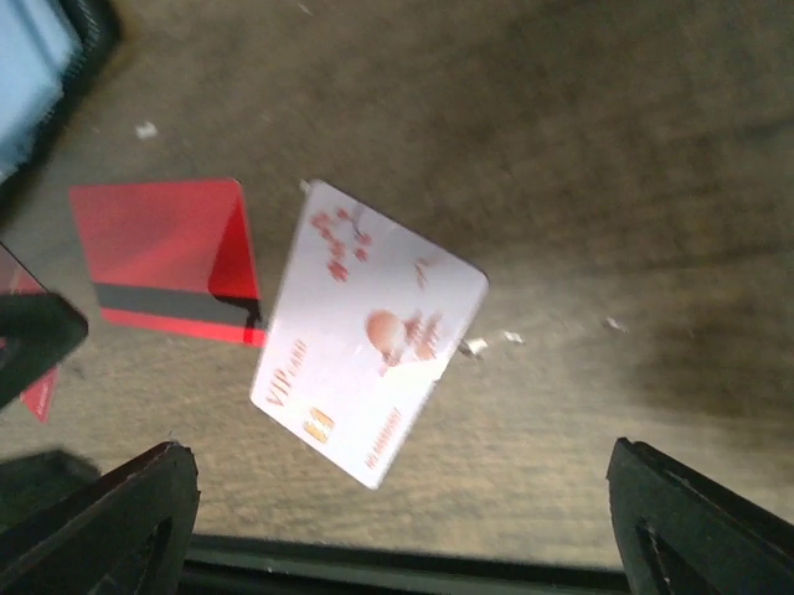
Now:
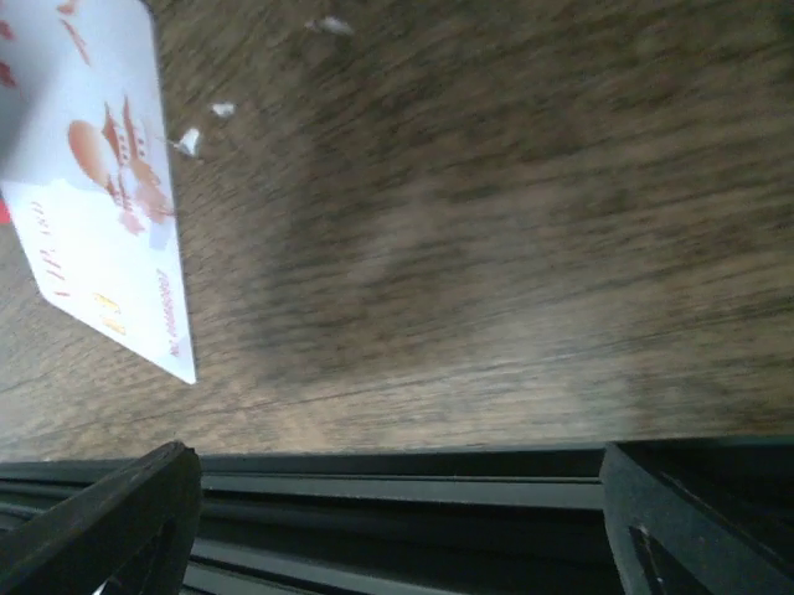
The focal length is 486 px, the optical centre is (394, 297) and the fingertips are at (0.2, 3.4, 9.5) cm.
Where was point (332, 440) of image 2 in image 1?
[490, 547]
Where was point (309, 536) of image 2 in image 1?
out of view
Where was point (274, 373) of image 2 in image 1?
[460, 492]
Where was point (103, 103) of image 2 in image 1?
[416, 309]
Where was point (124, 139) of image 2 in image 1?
[422, 332]
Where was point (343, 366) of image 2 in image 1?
[527, 497]
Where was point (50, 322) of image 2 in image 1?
[236, 417]
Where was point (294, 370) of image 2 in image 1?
[481, 492]
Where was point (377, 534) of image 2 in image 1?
out of view
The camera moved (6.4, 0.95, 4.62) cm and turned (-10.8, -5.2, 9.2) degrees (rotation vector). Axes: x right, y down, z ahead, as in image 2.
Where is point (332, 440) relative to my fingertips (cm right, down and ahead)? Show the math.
In image 1: (490, 547)
Lens distortion: small
Without the rotation = (490, 547) rotated by (10.8, 5.2, -9.2) degrees = (558, 425)
Parallax in x = 558 − 332 = 226 px
Pixels from centre = 558 − 394 = 164 px
Depth = (focal length × move right − pixels from centre × move ahead) / parallax = (486 × 6.4 − 164 × 4.62) / 226 = (3110.4 − 757.68) / 226 = 2352.72 / 226 = 10.4 cm
Right of the camera = (x − centre x) × depth / focal length = (332 − 394) × 10.4 / 486 = -1.3 cm
Down from the camera = (y − centre y) × depth / focal length = (440 − 297) × 10.4 / 486 = 3.1 cm
Offset = (right, down, depth) − fingertips = (-1.3, 3.1, 10.4) − (0.2, 3.4, 9.5) = (-1.5, -0.3, 0.9) cm
Would closing now pinch that exact spot? maybe
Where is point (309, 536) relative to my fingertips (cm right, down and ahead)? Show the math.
In image 1: out of view, so can't triangulate
Depth ≈ 15.0 cm
Right of the camera = (x − centre x) × depth / focal length = (309 − 394) × 15.0 / 486 = -2.6 cm
Down from the camera = (y − centre y) × depth / focal length = (536 − 297) × 15.0 / 486 = 7.4 cm
Offset = (right, down, depth) − fingertips = (-2.6, 7.4, 15.0) − (0.2, 3.4, 9.5) = (-2.8, 4.0, 5.5) cm
Would closing now pinch that exact spot? no
